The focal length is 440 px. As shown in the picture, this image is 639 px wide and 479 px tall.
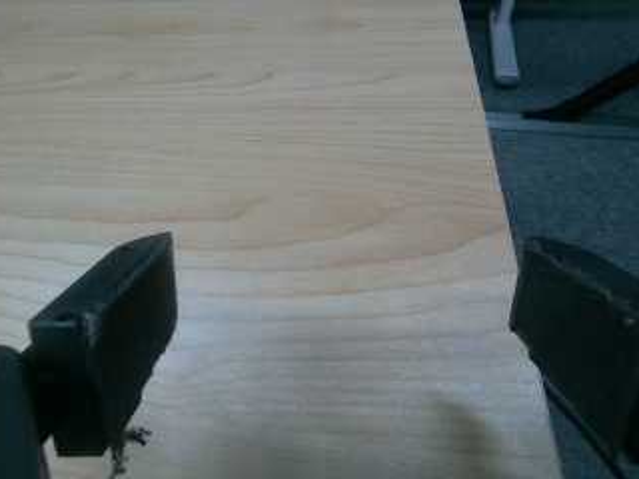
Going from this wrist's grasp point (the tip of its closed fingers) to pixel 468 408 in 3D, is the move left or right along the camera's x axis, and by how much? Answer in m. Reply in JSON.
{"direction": "right", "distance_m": 0.036}

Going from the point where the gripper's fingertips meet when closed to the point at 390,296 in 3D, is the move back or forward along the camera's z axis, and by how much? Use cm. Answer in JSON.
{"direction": "forward", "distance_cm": 2.9}

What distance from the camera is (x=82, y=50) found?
268mm

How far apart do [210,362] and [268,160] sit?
94 mm

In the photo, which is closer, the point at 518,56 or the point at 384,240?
the point at 384,240

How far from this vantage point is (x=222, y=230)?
162mm

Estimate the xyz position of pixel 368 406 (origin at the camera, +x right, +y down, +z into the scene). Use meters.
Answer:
(0.013, 0.045, 0.118)

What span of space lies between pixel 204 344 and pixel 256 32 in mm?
216

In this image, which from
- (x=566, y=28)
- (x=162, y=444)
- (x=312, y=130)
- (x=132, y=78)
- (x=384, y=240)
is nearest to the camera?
(x=162, y=444)

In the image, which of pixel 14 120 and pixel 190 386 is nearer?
pixel 190 386

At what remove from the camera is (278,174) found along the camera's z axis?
182 mm

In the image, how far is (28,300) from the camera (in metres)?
0.14

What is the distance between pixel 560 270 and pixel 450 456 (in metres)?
0.06

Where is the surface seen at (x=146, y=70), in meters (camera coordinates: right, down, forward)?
(-0.100, -0.098, 0.247)

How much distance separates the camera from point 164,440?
0.371 ft

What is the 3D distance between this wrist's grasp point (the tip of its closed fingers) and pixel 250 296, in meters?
0.04

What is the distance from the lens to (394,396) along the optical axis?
0.12 metres

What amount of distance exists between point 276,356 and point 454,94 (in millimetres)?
158

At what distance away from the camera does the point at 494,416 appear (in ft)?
0.38

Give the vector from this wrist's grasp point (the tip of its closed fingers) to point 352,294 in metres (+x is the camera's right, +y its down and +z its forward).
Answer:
(0.007, 0.011, 0.029)

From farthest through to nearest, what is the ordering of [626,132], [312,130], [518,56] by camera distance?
[518,56] > [626,132] > [312,130]

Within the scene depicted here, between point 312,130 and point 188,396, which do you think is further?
point 312,130

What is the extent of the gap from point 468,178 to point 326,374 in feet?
0.33

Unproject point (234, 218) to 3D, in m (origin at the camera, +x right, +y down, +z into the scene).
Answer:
(-0.033, -0.008, 0.166)

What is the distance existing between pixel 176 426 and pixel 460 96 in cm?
18.9

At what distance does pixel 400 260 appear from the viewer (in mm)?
150

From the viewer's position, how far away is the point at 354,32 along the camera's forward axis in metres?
0.27
